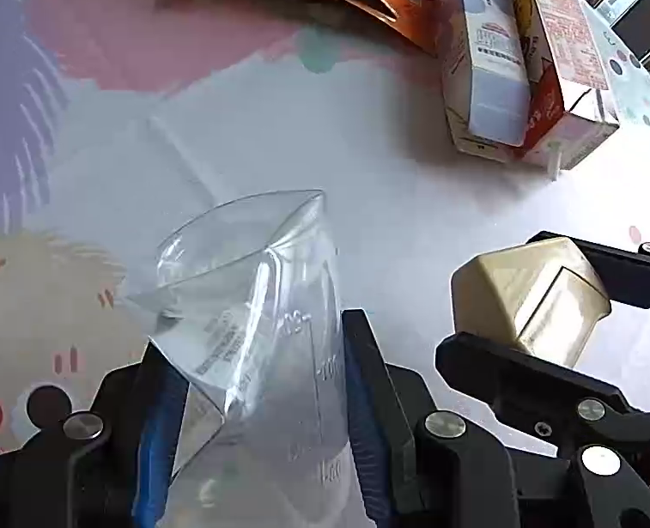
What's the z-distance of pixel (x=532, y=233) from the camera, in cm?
25.0 cm.
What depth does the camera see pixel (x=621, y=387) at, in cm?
24.2 cm.
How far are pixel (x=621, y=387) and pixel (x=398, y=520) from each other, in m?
0.225 m.
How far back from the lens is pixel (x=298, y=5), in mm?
253 mm.
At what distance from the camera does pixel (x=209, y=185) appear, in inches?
8.3 in.
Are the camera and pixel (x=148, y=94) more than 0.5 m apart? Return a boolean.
False
